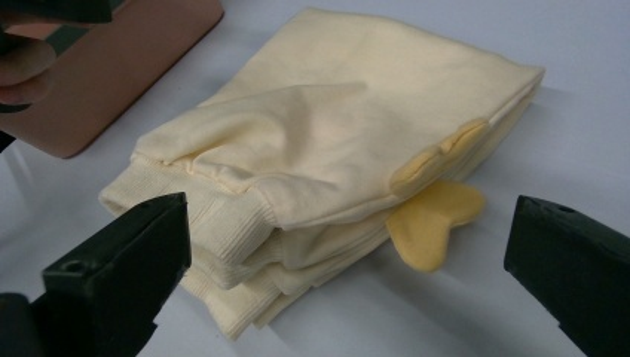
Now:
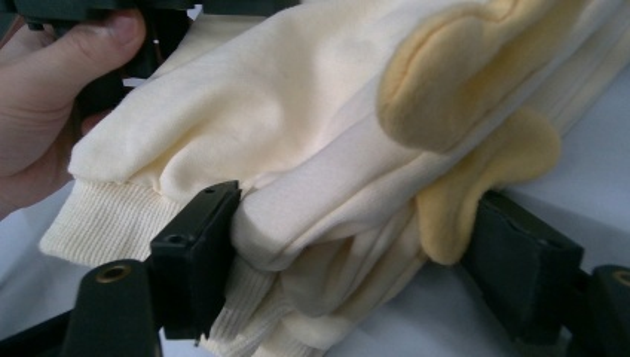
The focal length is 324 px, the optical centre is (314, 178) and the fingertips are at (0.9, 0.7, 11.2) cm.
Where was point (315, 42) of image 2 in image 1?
[314, 106]
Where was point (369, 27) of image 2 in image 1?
[351, 106]
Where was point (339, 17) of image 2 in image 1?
[332, 95]
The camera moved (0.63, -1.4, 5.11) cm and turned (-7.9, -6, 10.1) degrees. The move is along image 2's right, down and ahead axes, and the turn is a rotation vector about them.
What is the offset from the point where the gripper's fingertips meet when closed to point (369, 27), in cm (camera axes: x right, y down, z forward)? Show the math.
Same point in image 1: (351, 106)
Lens distortion: small
With the camera's turn undone = (351, 106) rotated by (7.9, 6, -10.1) degrees = (370, 47)
Disparity in y = 47 - 27 = 20 px
Pixels from centre = 47 - 178 = -131 px
Depth = (focal length * move down - pixels from centre * move ahead) / disparity = (324 * (-1.4) - (-131) * 5.11) / 20 = (-453.6 - (-669.41)) / 20 = 215.81 / 20 = 10.8 cm
Right of the camera = (x - centre x) * depth / focal length = (369 - 314) * 10.8 / 324 = 1.8 cm
Down from the camera = (y - centre y) * depth / focal length = (27 - 178) * 10.8 / 324 = -5.0 cm
From the fingertips = (right, down, depth) - fingertips = (1.8, -5.0, 10.8) - (0.9, 0.7, 11.2) = (0.9, -5.7, -0.4) cm
Is that point where the fingertips would close? no
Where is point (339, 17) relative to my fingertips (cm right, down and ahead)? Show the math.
Same point in image 1: (332, 95)
Lens distortion: small, but the shift is too small to rely on once the turn is undone
Estimated depth: about 10.5 cm
Right of the camera = (x - centre x) * depth / focal length = (339 - 314) * 10.5 / 324 = 0.8 cm
Down from the camera = (y - centre y) * depth / focal length = (17 - 178) * 10.5 / 324 = -5.2 cm
From the fingertips = (right, down, depth) - fingertips = (0.8, -5.2, 10.5) - (0.9, 0.7, 11.2) = (-0.1, -5.9, -0.7) cm
Is that point where the fingertips would close? no
